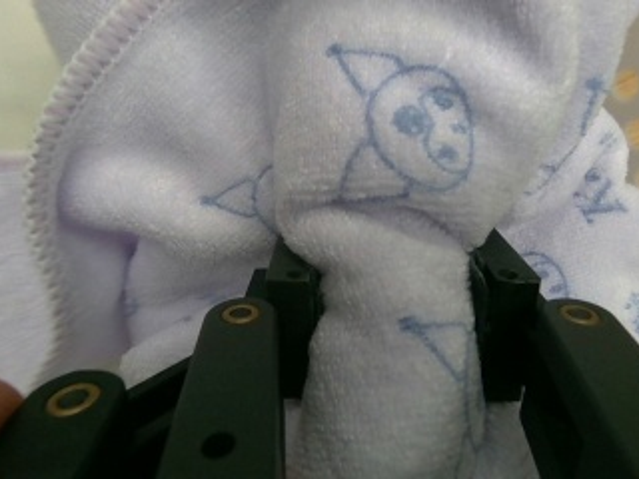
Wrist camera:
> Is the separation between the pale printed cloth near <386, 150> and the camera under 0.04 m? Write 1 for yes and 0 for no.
0
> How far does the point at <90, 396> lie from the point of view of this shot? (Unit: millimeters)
about 63 mm
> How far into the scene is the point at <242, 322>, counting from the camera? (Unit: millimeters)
about 75 mm
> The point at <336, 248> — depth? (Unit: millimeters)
about 84 mm
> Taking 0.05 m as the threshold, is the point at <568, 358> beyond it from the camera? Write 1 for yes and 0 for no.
1
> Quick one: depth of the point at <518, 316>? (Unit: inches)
about 3.1 in
